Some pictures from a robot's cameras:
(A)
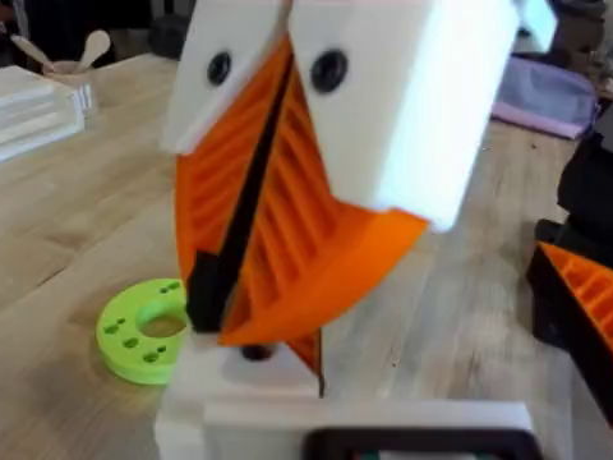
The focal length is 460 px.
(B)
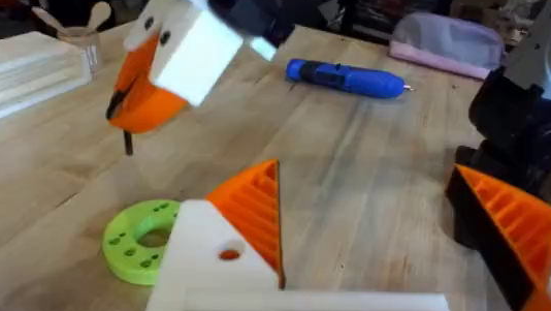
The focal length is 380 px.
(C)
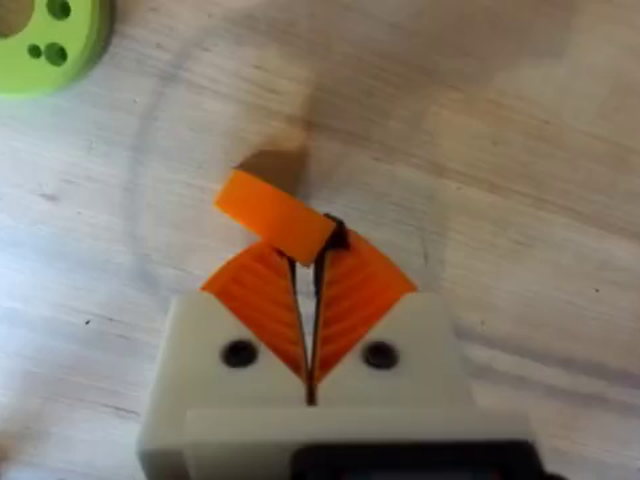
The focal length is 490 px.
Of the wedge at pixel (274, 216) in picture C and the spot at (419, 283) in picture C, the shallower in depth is the wedge at pixel (274, 216) in picture C.
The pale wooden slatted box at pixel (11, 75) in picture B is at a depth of 0.526 metres.
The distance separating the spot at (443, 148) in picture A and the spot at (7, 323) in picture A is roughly 0.368 metres.
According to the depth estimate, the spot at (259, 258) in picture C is 0.186 metres from the camera.
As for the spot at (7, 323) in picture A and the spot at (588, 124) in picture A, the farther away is the spot at (588, 124) in picture A.
